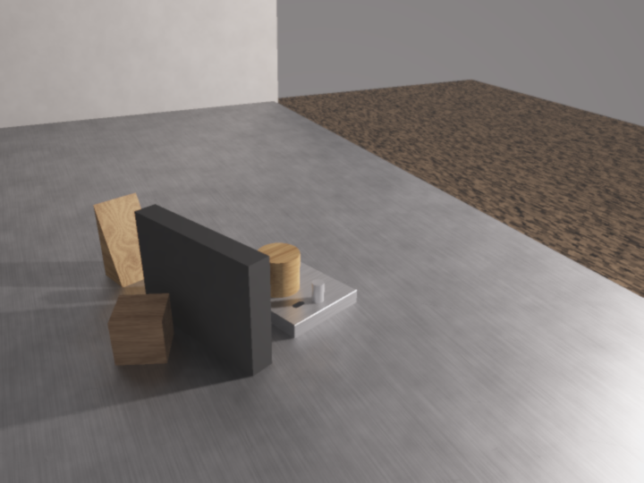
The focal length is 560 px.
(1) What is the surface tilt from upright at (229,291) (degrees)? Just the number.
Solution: 0
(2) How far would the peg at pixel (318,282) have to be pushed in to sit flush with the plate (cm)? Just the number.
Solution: 2.3
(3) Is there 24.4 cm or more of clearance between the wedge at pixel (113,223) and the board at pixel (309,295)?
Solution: no
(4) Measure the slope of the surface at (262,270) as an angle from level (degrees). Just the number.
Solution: 90
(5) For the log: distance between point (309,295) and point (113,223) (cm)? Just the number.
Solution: 25.5
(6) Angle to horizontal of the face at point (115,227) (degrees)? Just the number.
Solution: 66
